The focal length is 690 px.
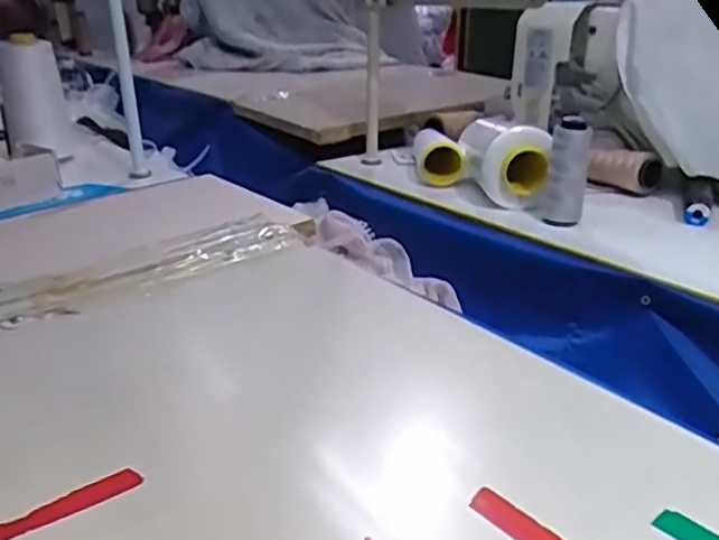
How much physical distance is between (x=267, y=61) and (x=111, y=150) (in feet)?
1.777

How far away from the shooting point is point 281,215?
0.726 meters

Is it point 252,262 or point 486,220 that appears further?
point 486,220

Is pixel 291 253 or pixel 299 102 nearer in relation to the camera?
pixel 291 253

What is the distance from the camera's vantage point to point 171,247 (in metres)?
0.661

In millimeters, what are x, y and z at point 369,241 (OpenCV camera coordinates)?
(12, -35, 852)

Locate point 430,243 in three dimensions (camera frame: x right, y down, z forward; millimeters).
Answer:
(82, -30, 797)

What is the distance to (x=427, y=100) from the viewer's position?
4.883 ft

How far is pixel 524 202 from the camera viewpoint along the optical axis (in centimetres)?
78.6

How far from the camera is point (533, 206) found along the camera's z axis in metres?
0.789

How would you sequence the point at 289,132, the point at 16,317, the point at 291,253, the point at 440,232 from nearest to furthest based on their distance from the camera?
the point at 16,317 < the point at 291,253 < the point at 440,232 < the point at 289,132

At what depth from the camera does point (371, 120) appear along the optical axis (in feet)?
3.102

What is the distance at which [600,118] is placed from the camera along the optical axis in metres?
0.880

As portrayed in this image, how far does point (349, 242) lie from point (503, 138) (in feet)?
0.735

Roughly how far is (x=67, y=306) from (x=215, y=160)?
0.651 m

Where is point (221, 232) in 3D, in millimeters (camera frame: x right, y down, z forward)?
(-138, -37, 688)

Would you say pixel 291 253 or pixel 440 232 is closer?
pixel 291 253

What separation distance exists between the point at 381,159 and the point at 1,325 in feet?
1.904

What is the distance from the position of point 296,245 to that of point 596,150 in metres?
0.437

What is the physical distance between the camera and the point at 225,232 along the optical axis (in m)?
0.689

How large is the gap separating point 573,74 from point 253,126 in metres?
0.504

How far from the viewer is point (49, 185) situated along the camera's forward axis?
80.9cm

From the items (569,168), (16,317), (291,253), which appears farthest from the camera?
(569,168)
